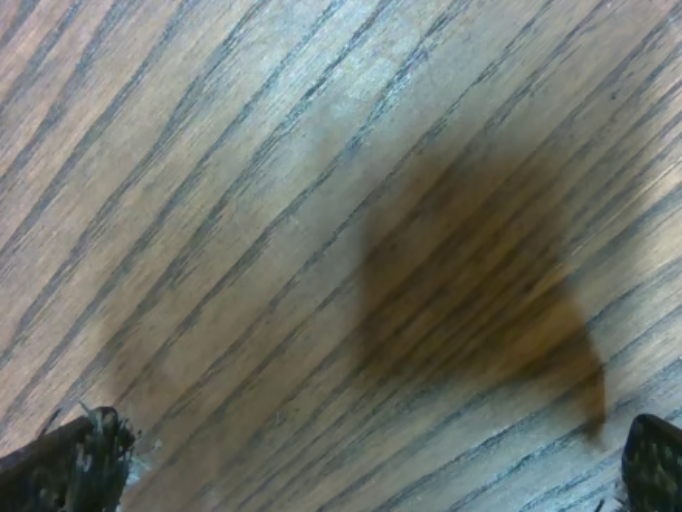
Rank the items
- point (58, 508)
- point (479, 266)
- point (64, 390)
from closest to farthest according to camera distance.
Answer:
point (58, 508) → point (479, 266) → point (64, 390)

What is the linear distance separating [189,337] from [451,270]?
0.058 metres

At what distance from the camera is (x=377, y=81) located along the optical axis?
3.80 inches

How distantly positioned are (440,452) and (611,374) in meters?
0.039

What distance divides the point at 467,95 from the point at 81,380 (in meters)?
0.104

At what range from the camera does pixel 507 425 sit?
104 mm

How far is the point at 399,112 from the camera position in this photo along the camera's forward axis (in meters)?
0.097

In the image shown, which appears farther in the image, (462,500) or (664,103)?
(462,500)

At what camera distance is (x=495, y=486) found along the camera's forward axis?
0.107m

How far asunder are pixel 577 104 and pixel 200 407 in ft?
0.331

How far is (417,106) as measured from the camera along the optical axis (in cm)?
9.6

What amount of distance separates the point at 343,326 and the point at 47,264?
2.60 inches

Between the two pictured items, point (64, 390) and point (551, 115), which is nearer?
point (551, 115)

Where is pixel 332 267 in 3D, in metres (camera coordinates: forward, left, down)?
(0.104, 0.001, 0.002)

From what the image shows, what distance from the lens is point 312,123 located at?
10.0 centimetres

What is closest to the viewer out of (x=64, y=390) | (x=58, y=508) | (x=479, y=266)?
(x=58, y=508)

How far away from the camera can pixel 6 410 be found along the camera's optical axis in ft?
0.403

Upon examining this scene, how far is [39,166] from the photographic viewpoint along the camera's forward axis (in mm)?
111

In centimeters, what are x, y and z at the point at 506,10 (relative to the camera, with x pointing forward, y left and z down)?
(9.0, -3.1, -4.6)

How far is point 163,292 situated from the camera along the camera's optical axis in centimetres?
11.1

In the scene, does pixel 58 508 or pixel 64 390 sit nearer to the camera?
pixel 58 508

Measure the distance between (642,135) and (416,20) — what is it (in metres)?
0.048

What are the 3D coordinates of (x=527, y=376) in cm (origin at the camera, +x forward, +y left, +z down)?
(10.2, -3.9, 2.5)
